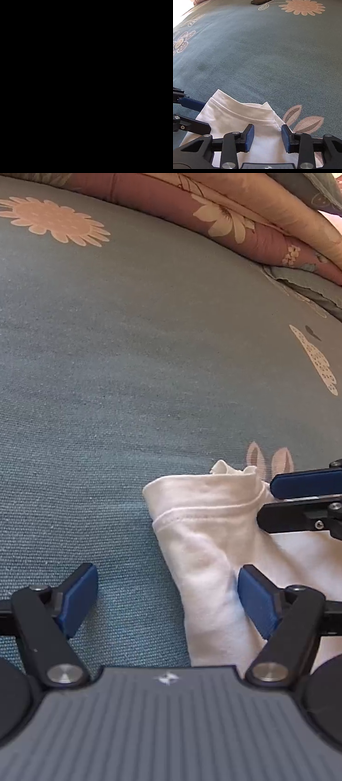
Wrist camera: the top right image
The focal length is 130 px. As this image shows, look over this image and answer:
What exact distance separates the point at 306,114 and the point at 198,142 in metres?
0.137

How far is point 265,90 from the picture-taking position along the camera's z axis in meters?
0.206

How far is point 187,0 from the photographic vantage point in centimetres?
131.7

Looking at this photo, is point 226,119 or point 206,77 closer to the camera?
point 226,119

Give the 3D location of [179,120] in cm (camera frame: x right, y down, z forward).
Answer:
(-9.6, 4.1, 13.6)

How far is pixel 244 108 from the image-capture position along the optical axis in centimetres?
16.8

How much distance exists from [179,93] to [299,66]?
0.704ft

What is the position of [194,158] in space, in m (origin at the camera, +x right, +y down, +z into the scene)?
(-0.034, 0.038, 0.056)

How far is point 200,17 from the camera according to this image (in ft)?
1.863

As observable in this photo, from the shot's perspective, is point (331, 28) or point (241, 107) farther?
point (331, 28)

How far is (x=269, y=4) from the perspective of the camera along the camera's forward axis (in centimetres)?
41.3

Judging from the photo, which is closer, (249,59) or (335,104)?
(335,104)

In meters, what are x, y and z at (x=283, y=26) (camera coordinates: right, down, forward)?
(0.061, -0.144, 0.301)

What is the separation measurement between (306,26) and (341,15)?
14.1 cm

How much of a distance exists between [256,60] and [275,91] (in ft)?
0.272

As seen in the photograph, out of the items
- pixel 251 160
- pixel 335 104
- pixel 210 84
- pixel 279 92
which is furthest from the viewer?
pixel 210 84

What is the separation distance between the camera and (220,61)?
284mm

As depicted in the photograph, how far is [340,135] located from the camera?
5.23 inches

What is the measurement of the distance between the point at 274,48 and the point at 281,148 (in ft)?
0.635

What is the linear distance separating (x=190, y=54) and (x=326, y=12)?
1.380 feet

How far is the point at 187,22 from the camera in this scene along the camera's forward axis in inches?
23.67

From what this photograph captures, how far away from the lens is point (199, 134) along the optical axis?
16.3cm

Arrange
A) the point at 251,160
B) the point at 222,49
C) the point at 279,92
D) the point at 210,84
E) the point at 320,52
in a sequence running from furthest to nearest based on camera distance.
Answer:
the point at 222,49 → the point at 210,84 → the point at 320,52 → the point at 279,92 → the point at 251,160
